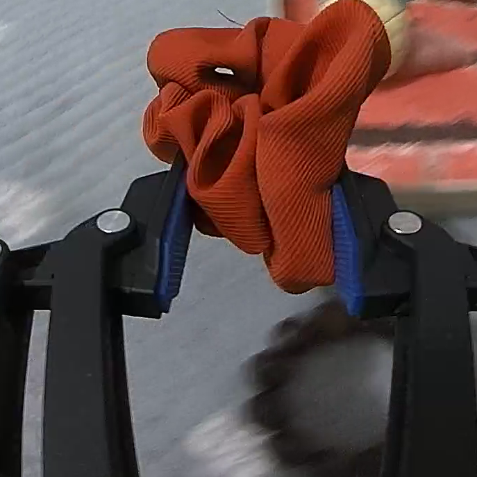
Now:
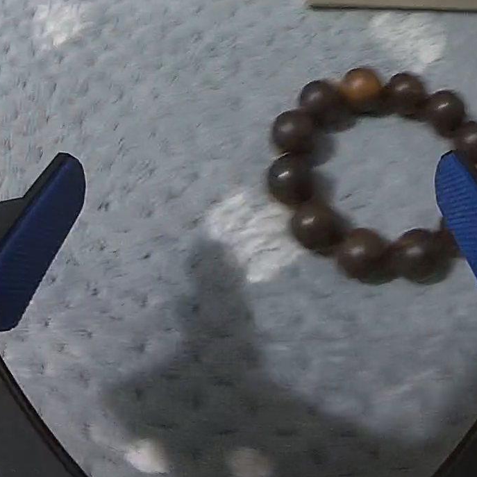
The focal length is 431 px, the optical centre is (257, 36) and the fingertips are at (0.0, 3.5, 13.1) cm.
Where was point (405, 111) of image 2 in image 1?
[380, 340]
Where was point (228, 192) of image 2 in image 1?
[209, 415]
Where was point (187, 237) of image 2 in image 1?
[172, 452]
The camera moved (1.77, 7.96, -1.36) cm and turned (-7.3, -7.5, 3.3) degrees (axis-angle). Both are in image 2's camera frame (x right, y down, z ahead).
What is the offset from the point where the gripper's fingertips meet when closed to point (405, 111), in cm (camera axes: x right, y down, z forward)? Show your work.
In image 1: (380, 340)
Lens distortion: too large to triangulate
Depth by eye ~ 17.3 cm
Right of the camera ~ 6.3 cm
Down from the camera ~ 3.2 cm
Offset = (right, down, depth) - fingertips = (6.3, 3.2, 17.3) - (0.0, 3.5, 13.1) = (6.3, -0.3, 4.2) cm
Between the fingers? no
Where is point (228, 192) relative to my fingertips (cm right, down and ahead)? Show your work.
In image 1: (209, 415)
Lens distortion: too large to triangulate
Depth by eye ~ 15.8 cm
Right of the camera ~ -1.1 cm
Down from the camera ~ 6.0 cm
Offset = (right, down, depth) - fingertips = (-1.1, 6.0, 15.8) - (0.0, 3.5, 13.1) = (-1.1, 2.5, 2.7) cm
Between the fingers? no
